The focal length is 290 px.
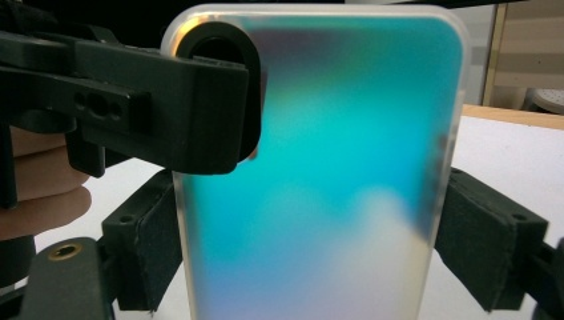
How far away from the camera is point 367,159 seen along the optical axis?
0.070 metres

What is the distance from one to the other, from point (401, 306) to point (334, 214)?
0.126 ft

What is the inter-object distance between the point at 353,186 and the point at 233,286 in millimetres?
42

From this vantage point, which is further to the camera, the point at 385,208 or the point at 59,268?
the point at 385,208

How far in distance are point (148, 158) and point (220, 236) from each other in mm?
27

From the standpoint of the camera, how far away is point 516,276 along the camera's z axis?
6.3 cm

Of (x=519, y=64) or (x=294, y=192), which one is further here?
(x=519, y=64)

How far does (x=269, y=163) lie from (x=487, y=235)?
52 millimetres

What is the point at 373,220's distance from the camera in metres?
0.075

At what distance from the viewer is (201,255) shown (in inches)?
3.05

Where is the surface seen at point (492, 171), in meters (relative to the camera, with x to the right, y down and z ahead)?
(0.202, 0.011, 0.274)

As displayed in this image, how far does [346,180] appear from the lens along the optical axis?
7.1 centimetres

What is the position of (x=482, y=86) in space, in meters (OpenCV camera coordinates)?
(0.889, -0.324, 1.267)

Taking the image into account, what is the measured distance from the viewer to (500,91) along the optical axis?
4.284 ft

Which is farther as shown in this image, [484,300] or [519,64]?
[519,64]

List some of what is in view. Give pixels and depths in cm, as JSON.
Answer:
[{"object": "frosted phone case", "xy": [319, 174], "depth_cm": 7.0}]

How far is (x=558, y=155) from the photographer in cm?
27.7

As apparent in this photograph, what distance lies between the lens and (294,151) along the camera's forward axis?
0.067 m
